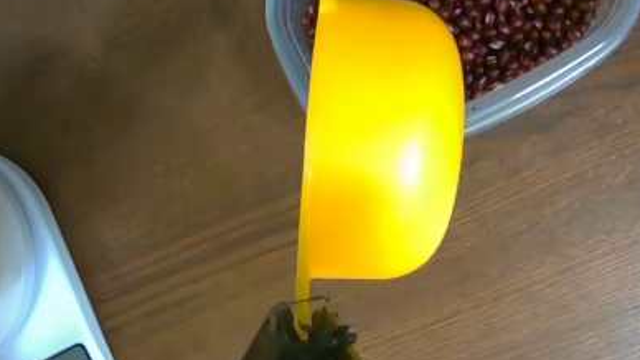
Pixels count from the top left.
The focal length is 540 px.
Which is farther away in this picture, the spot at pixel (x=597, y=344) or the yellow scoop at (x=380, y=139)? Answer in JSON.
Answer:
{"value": "spot at pixel (x=597, y=344)"}
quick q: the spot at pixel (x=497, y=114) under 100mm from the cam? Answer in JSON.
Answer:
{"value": false}
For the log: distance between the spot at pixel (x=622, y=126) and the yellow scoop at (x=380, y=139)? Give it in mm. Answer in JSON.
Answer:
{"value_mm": 246}
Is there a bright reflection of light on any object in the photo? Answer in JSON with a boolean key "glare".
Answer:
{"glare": true}
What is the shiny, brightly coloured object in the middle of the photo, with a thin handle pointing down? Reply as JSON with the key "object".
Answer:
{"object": "scoop or measuring cup"}
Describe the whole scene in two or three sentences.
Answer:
A yellow scoop with a thin handle is held by a dark gripper above a brown wood-grain surface. Behind it at the top is a clear plastic container of small, dark red beans. Part of a white device with rounded corners, possibly a kitchen scale, shows at the left edge.
